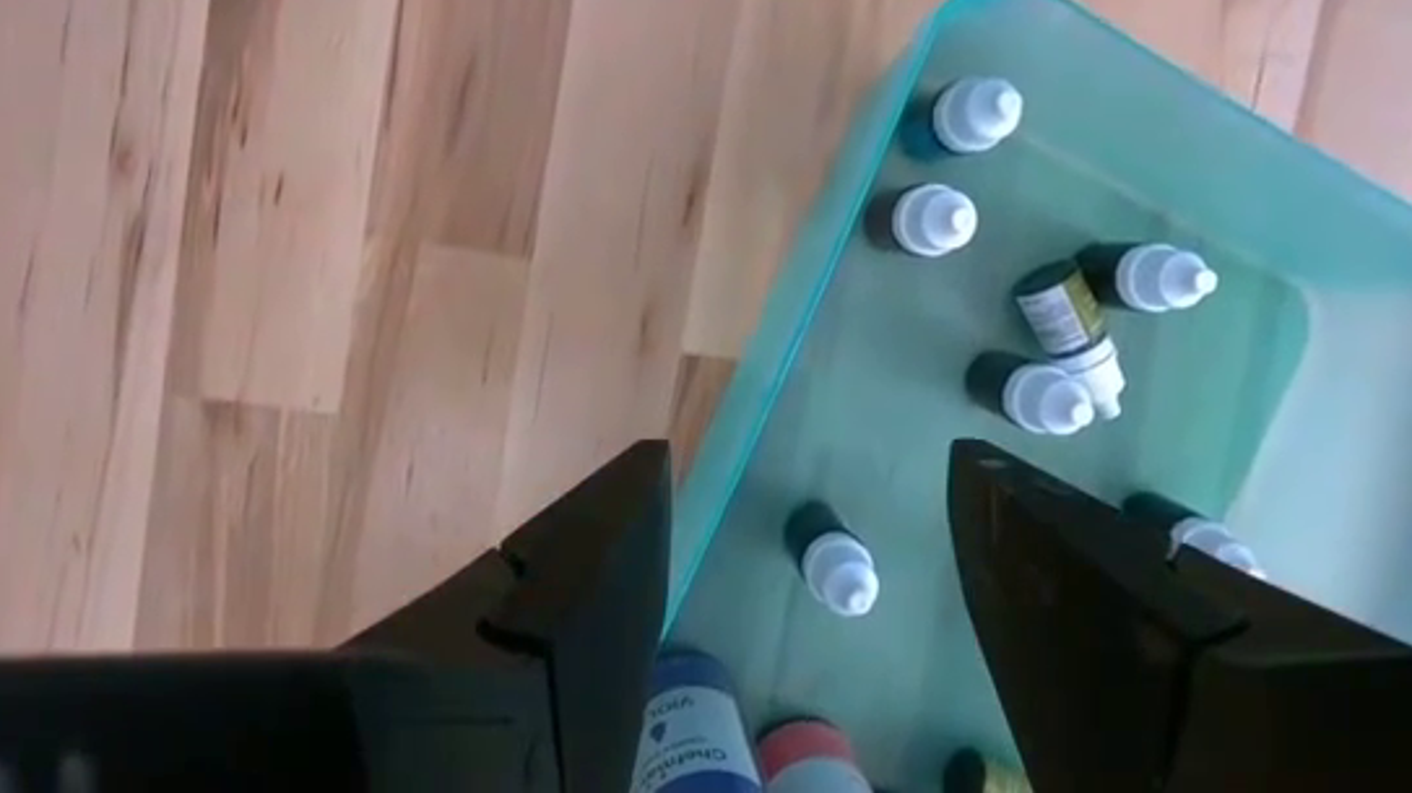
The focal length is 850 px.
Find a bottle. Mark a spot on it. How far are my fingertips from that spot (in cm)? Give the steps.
Where the fingertips would meet: pixel (822, 472), depth ≈ 10.9 cm
Bottle: pixel (1150, 276), depth ≈ 22.6 cm
Forward = object depth − fingertip depth = 22.6 − 10.9 = 11.7 cm
Right of the fingertips ≈ 10.0 cm
Down from the fingertips ≈ -3.2 cm
Straight-line distance = √(forward² + right² + down²) = √(11.7² + 10.0² + (-3.2)²) = 15.7 cm
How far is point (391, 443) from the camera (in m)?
0.229
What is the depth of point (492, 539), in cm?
23.7
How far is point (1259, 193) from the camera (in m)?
0.260
